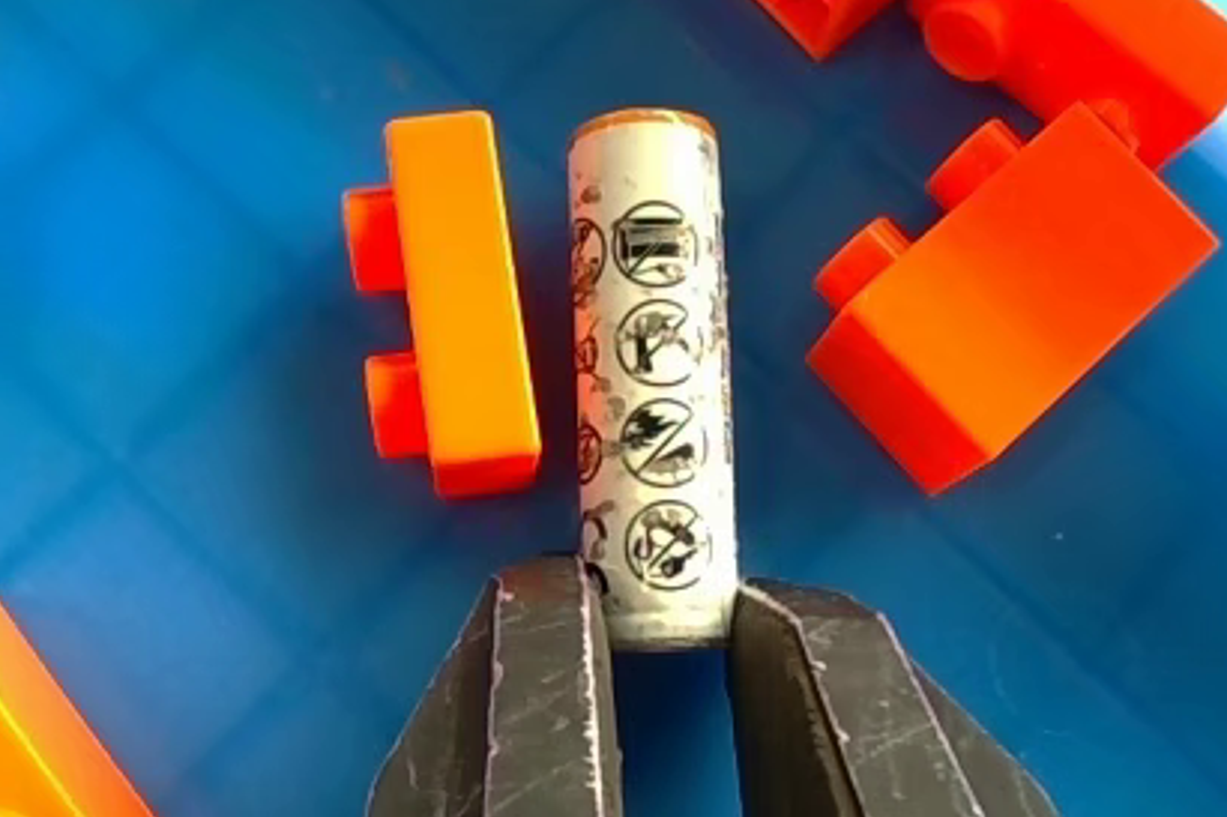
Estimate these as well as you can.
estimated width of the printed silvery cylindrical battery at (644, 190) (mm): 13
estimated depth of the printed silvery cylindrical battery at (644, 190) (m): 0.10
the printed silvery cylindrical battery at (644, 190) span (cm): 5
